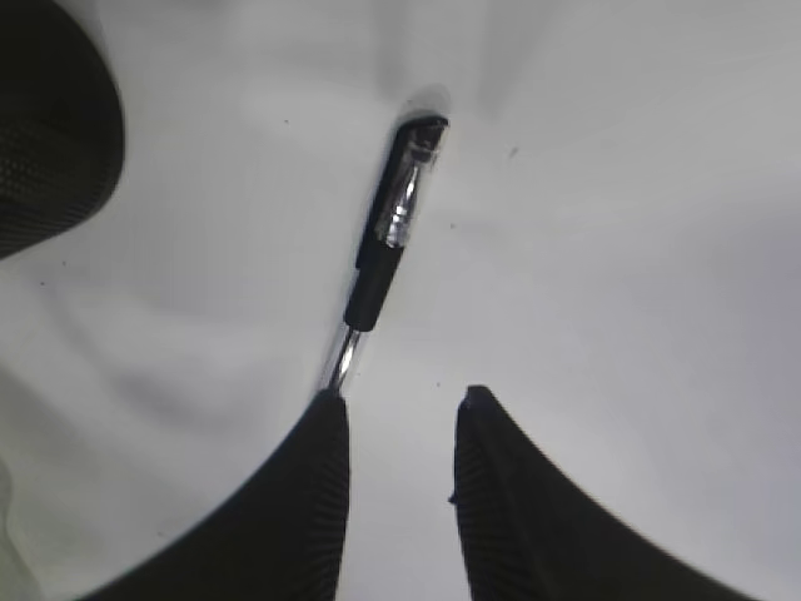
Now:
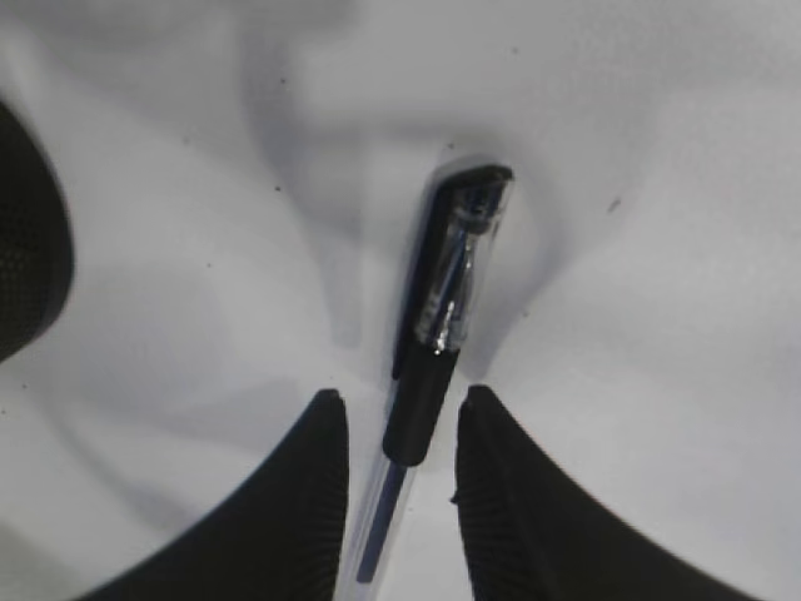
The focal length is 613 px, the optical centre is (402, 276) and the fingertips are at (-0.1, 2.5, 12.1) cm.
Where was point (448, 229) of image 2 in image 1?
[403, 157]
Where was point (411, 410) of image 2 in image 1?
[366, 289]
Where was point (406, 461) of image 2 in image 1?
[360, 328]
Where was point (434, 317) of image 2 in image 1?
[389, 221]
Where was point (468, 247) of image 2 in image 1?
[416, 171]
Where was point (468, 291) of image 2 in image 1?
[414, 203]
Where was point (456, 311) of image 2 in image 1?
[406, 215]
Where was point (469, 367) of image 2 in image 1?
[408, 264]
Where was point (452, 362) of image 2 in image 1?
[398, 255]
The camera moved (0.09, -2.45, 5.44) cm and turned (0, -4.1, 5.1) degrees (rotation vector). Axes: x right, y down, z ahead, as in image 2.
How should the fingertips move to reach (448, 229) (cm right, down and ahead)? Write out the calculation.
Same point in image 1: (403, 157)
Lens distortion: small
With the camera's turn undone = (403, 157) rotated by (0, 4.1, -5.1) degrees = (436, 155)
Shift in y = 155 − 229 = -74 px
Pixels from centre = 155 − 276 = -121 px
Depth = (focal length × move down − pixels from centre × move ahead) ÷ shift = (613 × (-2.45) − (-121) × 5.44) ÷ (-74) = (-1501.85 − (-658.24)) ÷ (-74) = -843.61 ÷ (-74) = 11.4 cm
Right of the camera = (x − centre x) × depth ÷ focal length = (448 − 402) × 11.4 ÷ 613 = 0.9 cm
Down from the camera = (y − centre y) × depth ÷ focal length = (229 − 276) × 11.4 ÷ 613 = -0.9 cm
From the fingertips = (right, down, depth) − fingertips = (0.9, -0.9, 11.4) − (-0.1, 2.5, 12.1) = (1.0, -3.4, -0.7) cm
If I closed now, would that point be between the fingertips? no
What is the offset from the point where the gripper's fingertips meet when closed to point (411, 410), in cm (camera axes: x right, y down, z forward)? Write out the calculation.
Same point in image 1: (366, 289)
Lens distortion: small
With the camera's turn undone = (366, 289) rotated by (0, 4.1, -5.1) degrees = (411, 290)
Shift in y = 290 − 410 = -120 px
Pixels from centre = 290 − 276 = 14 px
Depth = (focal length × move down − pixels from centre × move ahead) ÷ shift = (613 × (-2.45) − 14 × 5.44) ÷ (-120) = (-1501.85 − 76.16) ÷ (-120) = -1578.01 ÷ (-120) = 13.2 cm
Right of the camera = (x − centre x) × depth ÷ focal length = (411 − 402) × 13.2 ÷ 613 = 0.2 cm
Down from the camera = (y − centre y) × depth ÷ focal length = (410 − 276) × 13.2 ÷ 613 = 2.9 cm
From the fingertips = (right, down, depth) − fingertips = (0.2, 2.9, 13.2) − (-0.1, 2.5, 12.1) = (0.3, 0.4, 1.1) cm
If I closed now, would that point be between the fingertips? maybe
